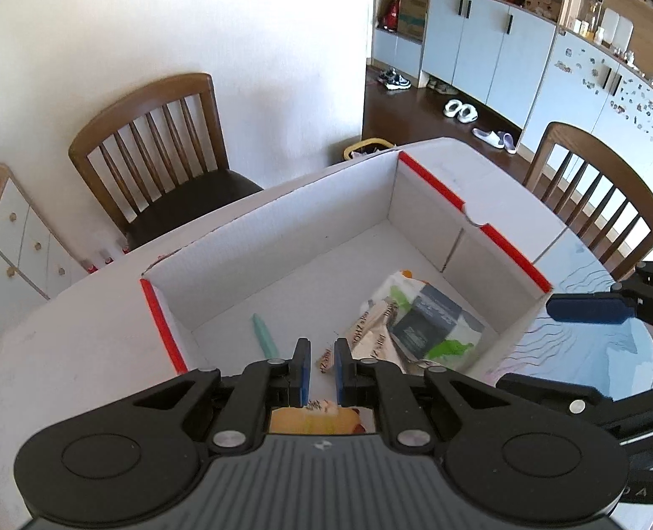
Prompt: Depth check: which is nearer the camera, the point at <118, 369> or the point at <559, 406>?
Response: The point at <559, 406>.

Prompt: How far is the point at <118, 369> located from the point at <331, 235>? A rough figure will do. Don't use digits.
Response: Eleven inches.

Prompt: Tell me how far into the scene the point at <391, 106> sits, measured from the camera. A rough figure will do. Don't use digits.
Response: Eighty-one inches.

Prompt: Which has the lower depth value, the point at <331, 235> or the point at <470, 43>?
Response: The point at <331, 235>.

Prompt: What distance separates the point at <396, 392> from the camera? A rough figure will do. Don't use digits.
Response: Three inches.

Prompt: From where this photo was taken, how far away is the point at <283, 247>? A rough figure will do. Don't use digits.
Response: Twelve inches.

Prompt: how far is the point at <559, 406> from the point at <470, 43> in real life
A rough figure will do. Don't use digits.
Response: Ninety-three inches.

